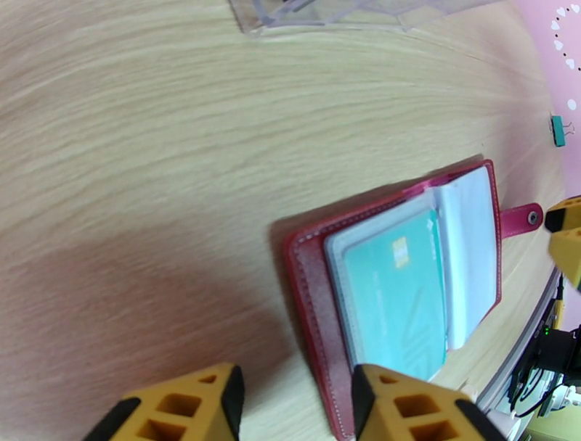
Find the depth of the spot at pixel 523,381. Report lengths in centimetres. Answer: Somewhere near 26.6 cm.
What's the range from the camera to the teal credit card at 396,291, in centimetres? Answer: 11.2 cm.
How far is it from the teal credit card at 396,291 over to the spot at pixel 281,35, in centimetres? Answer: About 10.6 cm apart.
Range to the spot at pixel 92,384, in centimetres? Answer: 6.9 cm, roughly.
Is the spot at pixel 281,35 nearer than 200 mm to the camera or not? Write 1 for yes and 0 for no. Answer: 1
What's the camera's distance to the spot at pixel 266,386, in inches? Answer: That's 3.9 in.
